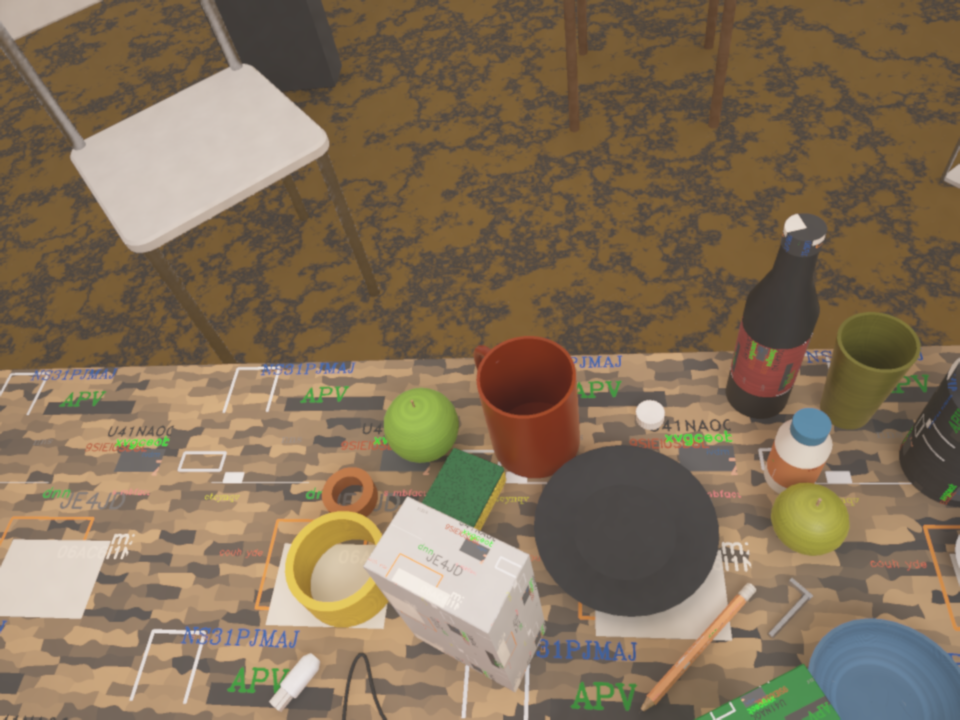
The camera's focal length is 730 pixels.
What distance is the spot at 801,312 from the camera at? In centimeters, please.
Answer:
59.9 centimetres.
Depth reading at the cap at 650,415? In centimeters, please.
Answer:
72.7 centimetres.
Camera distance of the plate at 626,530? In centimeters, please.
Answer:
66.9 centimetres.
